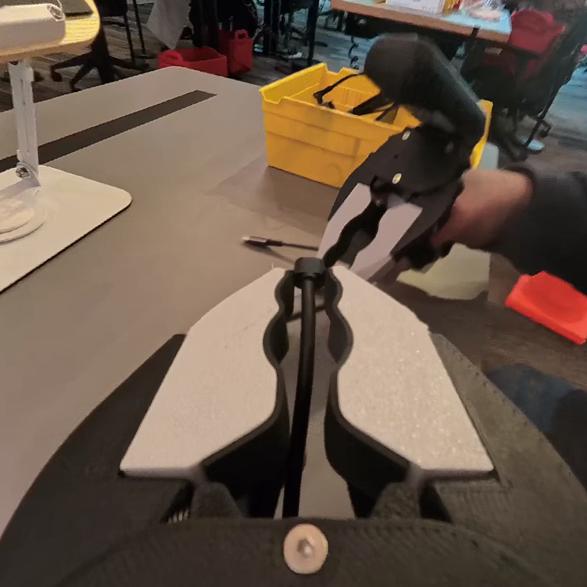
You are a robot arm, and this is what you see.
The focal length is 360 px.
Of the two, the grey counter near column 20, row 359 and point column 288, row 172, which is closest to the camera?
grey counter near column 20, row 359
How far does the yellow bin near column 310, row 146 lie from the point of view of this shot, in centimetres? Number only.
48.6
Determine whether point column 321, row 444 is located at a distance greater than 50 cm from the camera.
No.
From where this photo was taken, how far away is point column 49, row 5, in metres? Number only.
0.320
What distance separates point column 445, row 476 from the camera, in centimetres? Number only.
6.0
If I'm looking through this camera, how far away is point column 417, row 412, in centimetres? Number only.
7.1
